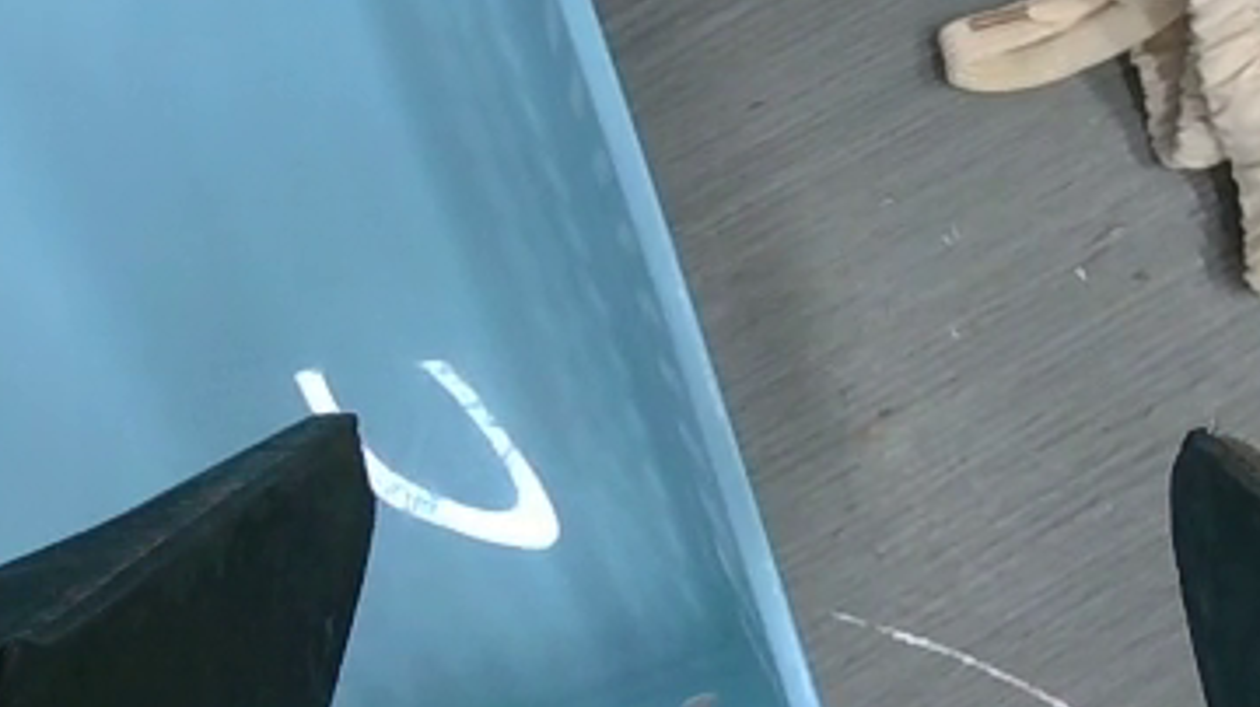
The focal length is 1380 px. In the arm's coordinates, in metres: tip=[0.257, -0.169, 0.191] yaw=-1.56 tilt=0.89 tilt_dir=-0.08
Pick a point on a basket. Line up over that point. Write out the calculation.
Basket: pixel (145, 99)
Going straight down, the gripper lands at: (712, 394)
Error right in the picture ≈ -0.123 m
Error up in the picture ≈ 0.060 m
Picture right, in the arm's axes = (cos(yaw), sin(yaw)) = (cos(-1.56), sin(-1.56)) = (0.011, -1.000)
Picture up, in the arm's axes = (-sin(yaw), cos(yaw)) = (1.000, 0.011)
Move = error right · picture right + error up · picture up = -0.123 · (0.011, -1.000) + 0.060 · (1.000, 0.011) = (0.059, 0.124) m
New position = tip + move = (0.257, -0.169) + (0.059, 0.124) = (0.316, -0.045) m
Distance to move = √(0.059² + 0.124²) = 0.137 m
Lined up before the move (within 0.02 m)? 0.137 ≥ 0.02, so no
